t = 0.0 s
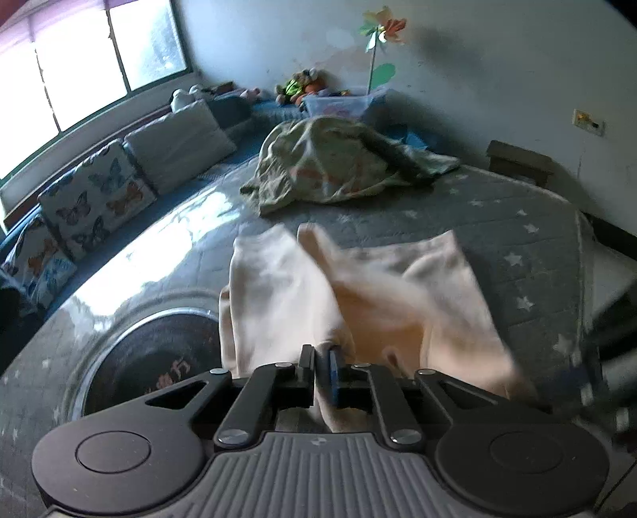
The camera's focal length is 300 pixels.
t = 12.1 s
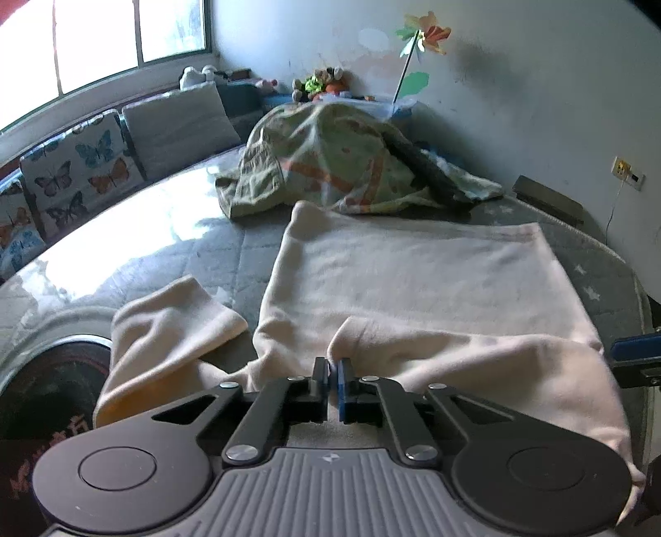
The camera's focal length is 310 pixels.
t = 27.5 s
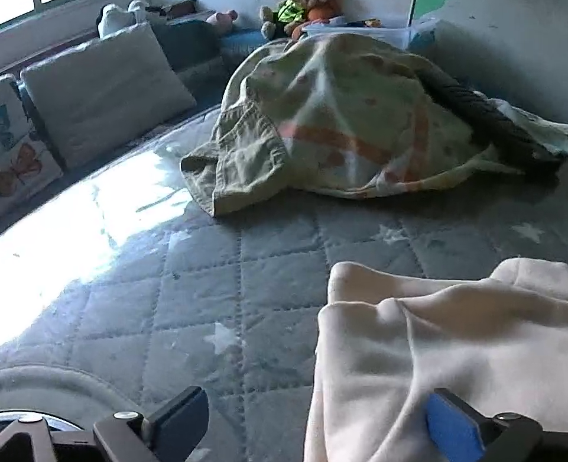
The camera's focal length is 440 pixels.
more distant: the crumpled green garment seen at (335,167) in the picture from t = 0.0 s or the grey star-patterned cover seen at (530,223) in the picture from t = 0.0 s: the crumpled green garment
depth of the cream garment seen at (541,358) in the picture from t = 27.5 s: 7 inches
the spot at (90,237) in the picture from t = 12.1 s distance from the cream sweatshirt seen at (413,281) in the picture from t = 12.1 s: 17 inches
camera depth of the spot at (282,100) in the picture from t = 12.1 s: 68 inches
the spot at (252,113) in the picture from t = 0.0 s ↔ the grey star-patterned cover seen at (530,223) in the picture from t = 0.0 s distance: 84 inches
